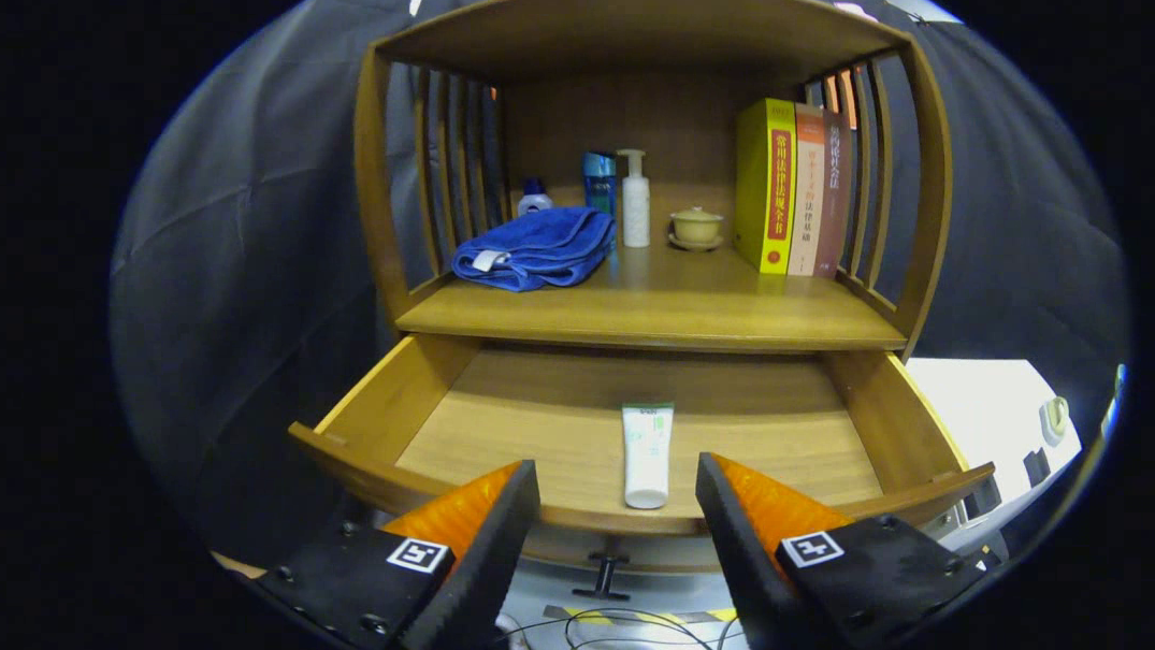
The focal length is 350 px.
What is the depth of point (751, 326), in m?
0.322
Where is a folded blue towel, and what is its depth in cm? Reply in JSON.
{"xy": [535, 248], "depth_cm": 41.0}
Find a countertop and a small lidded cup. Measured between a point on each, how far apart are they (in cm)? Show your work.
Countertop: pixel (662, 309), depth ≈ 35.9 cm
Small lidded cup: pixel (696, 226), depth ≈ 53.7 cm
Offset in the image plane ≈ 18.2 cm
Depth offset = 53.7 - 35.9 = 17.8 cm
Total distance = sqrt(offset in the image plane^2 + depth offset^2) = sqrt(18.2^2 + 17.8^2) = 25.5 cm
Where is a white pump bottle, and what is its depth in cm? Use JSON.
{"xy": [634, 199], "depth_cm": 56.6}
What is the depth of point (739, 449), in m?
0.316
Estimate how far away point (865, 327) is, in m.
0.305
